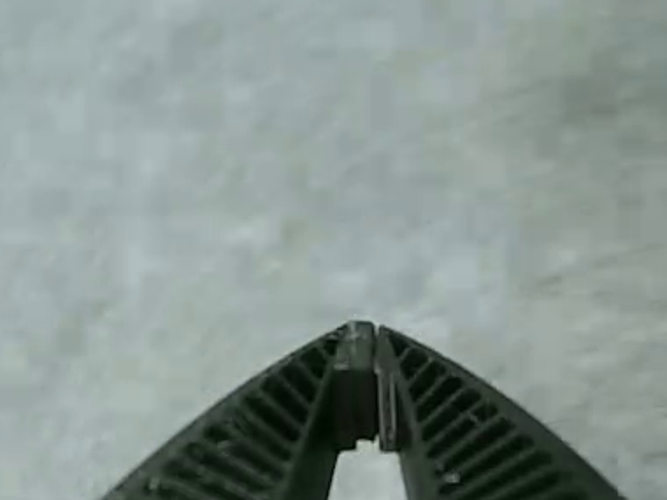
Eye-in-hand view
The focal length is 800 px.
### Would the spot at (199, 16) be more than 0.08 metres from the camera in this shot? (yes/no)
Yes.

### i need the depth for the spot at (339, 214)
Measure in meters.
0.19 metres.

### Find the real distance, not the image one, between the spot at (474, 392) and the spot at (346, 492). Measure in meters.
0.11 metres.

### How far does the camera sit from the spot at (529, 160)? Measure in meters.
0.18 metres.

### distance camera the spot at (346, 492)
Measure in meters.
0.21 metres.

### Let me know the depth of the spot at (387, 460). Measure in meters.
0.21 metres.

